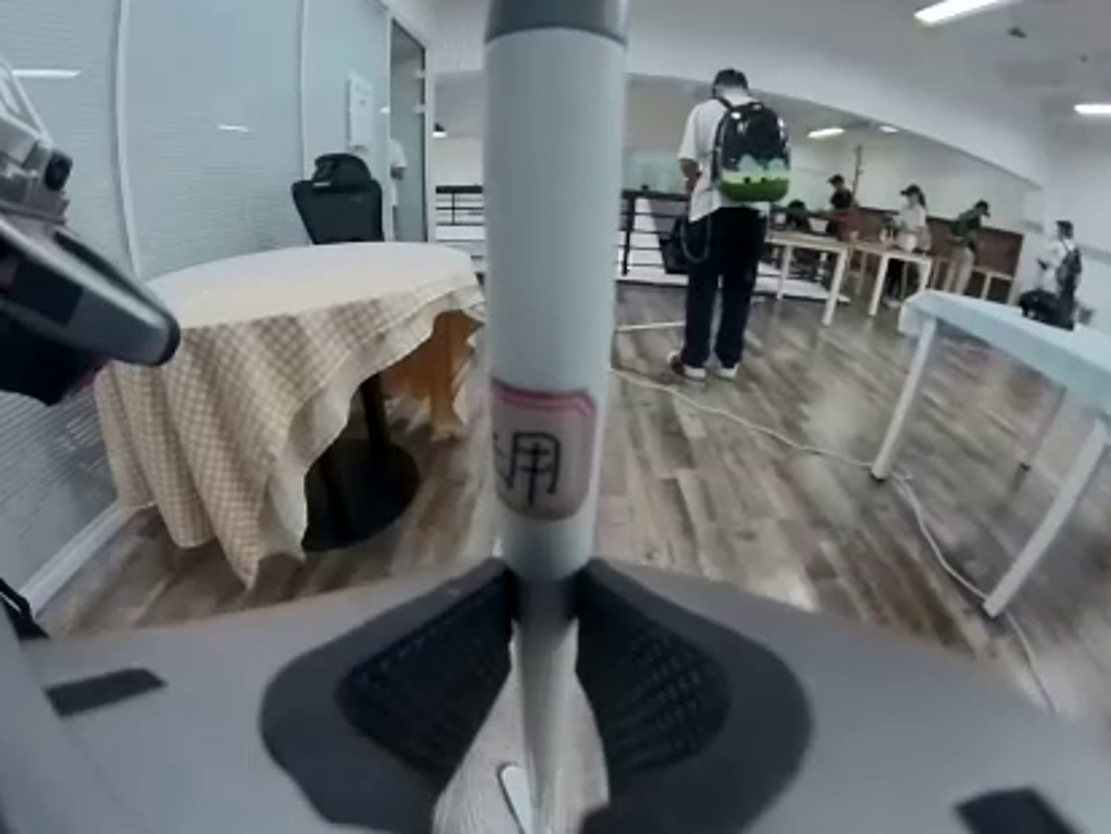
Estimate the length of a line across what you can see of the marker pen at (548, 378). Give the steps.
Actual size ≈ 2.5 cm
Endpoints: (487, 376), (606, 381)
Apparent size = √((606 - 487)² + (381 - 376)²) = 119 px
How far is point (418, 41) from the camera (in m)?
3.04
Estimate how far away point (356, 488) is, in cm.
125.4
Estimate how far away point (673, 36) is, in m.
3.19
